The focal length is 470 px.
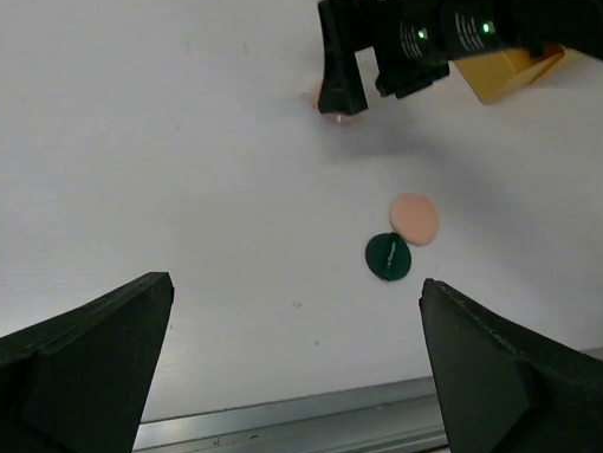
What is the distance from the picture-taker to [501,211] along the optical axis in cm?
55.4

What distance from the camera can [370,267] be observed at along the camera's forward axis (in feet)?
1.55

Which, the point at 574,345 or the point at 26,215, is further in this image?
the point at 574,345

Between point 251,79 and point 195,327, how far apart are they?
0.27 m

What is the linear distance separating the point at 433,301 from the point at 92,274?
34.1 centimetres

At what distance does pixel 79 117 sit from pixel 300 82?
0.774ft

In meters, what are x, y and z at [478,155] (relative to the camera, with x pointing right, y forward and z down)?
(0.220, 0.574, -0.088)

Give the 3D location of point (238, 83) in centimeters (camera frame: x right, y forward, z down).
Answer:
(-6.8, 50.8, -15.5)

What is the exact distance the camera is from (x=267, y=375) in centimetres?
41.0

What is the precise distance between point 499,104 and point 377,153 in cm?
21.6

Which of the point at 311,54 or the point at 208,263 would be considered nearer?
the point at 208,263

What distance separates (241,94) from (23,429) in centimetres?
46.5

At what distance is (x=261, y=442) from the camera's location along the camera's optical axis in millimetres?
399

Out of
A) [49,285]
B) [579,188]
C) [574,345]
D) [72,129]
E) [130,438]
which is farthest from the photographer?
[579,188]

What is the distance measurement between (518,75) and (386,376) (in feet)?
1.30

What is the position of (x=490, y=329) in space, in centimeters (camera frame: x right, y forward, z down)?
(4.0, 9.7, 2.2)

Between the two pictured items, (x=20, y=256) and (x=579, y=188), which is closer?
(x=20, y=256)

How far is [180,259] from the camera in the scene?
42.4 cm

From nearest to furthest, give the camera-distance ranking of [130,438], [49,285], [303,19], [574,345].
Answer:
[130,438]
[49,285]
[574,345]
[303,19]

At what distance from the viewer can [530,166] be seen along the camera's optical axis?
23.38 inches

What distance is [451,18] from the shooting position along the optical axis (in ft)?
1.12

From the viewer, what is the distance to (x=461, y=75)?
2.020 feet

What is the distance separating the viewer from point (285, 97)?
20.45 inches
